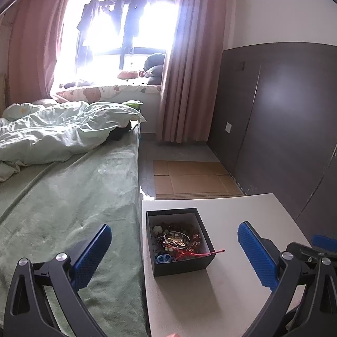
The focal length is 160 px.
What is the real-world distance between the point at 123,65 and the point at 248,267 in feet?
8.997

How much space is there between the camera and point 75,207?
0.351 metres

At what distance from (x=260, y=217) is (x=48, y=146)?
76.7cm

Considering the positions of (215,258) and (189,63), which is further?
(189,63)

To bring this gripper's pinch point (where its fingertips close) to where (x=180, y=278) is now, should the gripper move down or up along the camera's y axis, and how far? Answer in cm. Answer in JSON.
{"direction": "down", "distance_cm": 15.5}

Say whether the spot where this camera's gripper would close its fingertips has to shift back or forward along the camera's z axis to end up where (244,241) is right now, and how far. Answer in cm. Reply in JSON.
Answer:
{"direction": "back", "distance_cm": 3.4}

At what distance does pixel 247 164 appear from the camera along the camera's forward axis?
113.6cm

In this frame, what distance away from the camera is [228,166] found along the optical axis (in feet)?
4.677

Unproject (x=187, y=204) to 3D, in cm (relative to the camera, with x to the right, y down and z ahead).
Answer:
(4.9, 9.4, 41.1)

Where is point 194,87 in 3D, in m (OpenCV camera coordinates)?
(0.253, -0.816, 1.447)

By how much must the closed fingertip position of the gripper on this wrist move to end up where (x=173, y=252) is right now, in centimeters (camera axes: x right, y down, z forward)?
(0.3, 10.7, 12.6)

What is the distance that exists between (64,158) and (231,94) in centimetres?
141.3

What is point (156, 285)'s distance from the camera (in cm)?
22.1

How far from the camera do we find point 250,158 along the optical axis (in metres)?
1.097

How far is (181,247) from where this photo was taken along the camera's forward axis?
0.855 ft

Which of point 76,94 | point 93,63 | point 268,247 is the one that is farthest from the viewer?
point 93,63

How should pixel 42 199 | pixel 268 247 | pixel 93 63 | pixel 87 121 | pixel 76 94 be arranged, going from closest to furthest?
pixel 268 247
pixel 42 199
pixel 87 121
pixel 76 94
pixel 93 63

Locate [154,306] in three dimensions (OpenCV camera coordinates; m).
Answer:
(-0.026, 0.222, 0.186)

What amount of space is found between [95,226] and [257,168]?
107.4 centimetres

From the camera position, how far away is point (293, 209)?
2.176ft

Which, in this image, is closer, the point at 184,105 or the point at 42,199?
the point at 42,199

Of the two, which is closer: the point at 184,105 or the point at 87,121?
the point at 87,121

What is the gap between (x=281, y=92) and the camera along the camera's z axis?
719mm

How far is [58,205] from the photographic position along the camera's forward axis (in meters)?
0.343

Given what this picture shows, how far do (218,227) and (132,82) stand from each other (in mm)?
1965

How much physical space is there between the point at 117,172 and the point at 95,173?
78 mm

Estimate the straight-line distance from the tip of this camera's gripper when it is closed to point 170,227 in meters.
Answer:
0.203
